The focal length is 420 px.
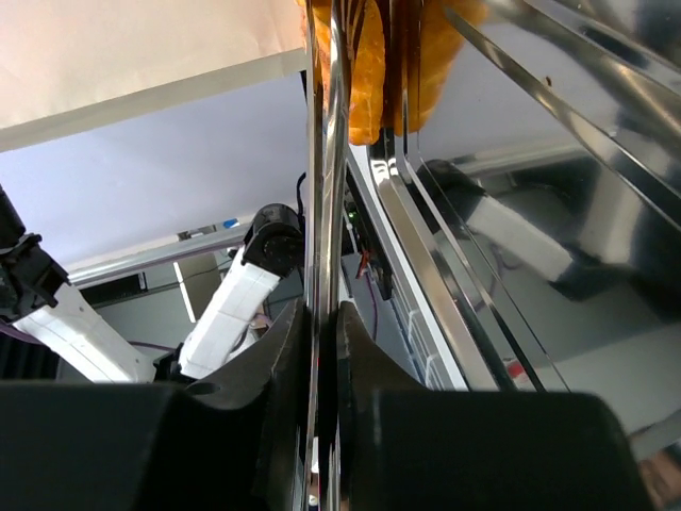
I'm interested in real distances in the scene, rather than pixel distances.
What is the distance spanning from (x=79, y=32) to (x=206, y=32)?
7.4 cm

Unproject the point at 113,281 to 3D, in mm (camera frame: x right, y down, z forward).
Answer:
(-538, 46, 978)

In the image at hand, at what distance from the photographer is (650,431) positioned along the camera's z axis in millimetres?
115

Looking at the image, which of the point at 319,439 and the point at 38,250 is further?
the point at 38,250

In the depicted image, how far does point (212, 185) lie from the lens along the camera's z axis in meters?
0.83

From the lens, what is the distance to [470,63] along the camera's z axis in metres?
0.15

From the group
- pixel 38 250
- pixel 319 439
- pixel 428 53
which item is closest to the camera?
pixel 319 439

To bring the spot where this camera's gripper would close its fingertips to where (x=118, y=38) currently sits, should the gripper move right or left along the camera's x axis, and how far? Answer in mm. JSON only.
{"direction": "left", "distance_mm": 129}

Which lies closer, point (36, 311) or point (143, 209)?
point (36, 311)

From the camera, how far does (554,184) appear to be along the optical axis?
0.13 meters

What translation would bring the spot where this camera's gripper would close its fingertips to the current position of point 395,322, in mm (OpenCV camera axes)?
(73, 57, 359)

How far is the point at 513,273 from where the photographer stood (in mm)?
170

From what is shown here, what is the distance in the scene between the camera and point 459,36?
15.7 cm

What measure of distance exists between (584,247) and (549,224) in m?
0.02

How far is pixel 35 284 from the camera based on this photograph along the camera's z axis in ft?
1.57

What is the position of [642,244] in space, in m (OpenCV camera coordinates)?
(0.073, -0.004, 0.100)

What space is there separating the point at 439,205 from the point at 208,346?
1.419 feet

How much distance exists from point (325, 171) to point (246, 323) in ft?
1.46

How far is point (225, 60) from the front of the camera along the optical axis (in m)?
0.26

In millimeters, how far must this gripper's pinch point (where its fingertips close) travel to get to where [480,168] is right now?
88

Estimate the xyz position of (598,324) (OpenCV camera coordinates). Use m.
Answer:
(0.078, 0.019, 0.125)

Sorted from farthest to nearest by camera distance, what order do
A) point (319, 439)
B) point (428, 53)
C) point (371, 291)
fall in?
1. point (371, 291)
2. point (428, 53)
3. point (319, 439)

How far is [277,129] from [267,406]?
0.76m

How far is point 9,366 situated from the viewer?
2.90 meters

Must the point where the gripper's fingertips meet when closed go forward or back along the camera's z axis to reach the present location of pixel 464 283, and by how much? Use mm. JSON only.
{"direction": "forward", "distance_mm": 77}

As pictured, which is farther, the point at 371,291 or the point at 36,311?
the point at 371,291

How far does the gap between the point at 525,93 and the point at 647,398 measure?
0.09 meters
